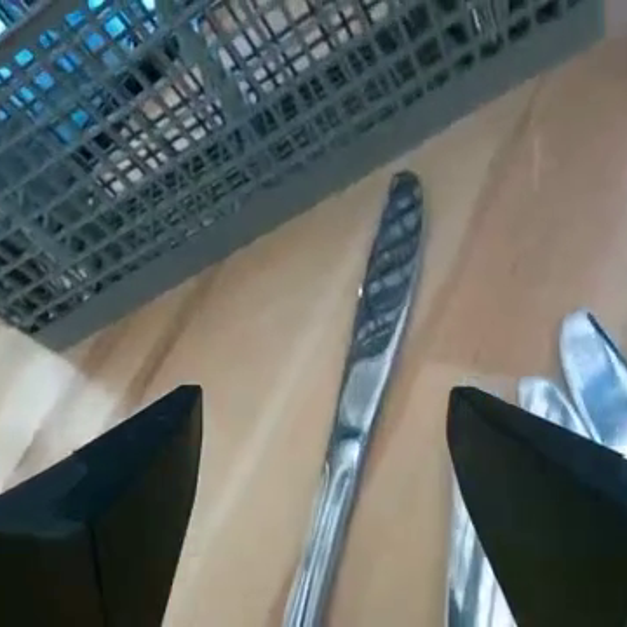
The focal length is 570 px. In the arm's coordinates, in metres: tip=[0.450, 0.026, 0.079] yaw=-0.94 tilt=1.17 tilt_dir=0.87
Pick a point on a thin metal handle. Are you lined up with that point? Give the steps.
Thin metal handle: pixel (328, 504)
Going straight down, the gripper lands at: (433, 557)
Offset right in the image ≈ -0.030 m
Offset up in the image ≈ 0.022 m
Image right, in the arm's axes = (cos(yaw), sin(yaw)) = (cos(-0.94), sin(-0.94)) = (0.590, -0.808)
Image up, in the arm's axes = (-sin(yaw), cos(yaw)) = (0.808, 0.590)
Move = offset right * image right + offset up * image up = -0.030 * (0.590, -0.808) + 0.022 * (0.808, 0.590) = (0.000, 0.037) m
Target = tip + move = (0.450, 0.026) + (0.000, 0.037) = (0.450, 0.063) m
Length of the move = sqrt(0.000^2 + 0.037^2) = 0.037 m
Lined up (within 0.02 m)? 0.037 >= 0.02, so no
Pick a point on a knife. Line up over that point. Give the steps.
Knife: pixel (389, 284)
Going straight down, the gripper lands at: (433, 557)
Offset right in the image ≈ 0.005 m, after correcting for the viewing angle (in raw pixels, the point is left of the landing spot)
Offset up in the image ≈ 0.102 m
Image right, in the arm's axes = (cos(yaw), sin(yaw)) = (cos(-0.94), sin(-0.94)) = (0.590, -0.808)
Image up, in the arm's axes = (-sin(yaw), cos(yaw)) = (0.808, 0.590)
Move = offset right * image right + offset up * image up = 0.005 * (0.590, -0.808) + 0.102 * (0.808, 0.590) = (0.085, 0.056) m
Target = tip + move = (0.450, 0.026) + (0.085, 0.056) = (0.535, 0.082) m
Length of the move = sqrt(0.085^2 + 0.056^2) = 0.102 m
Lined up already (within 0.02 m)? 0.102 >= 0.02, so no
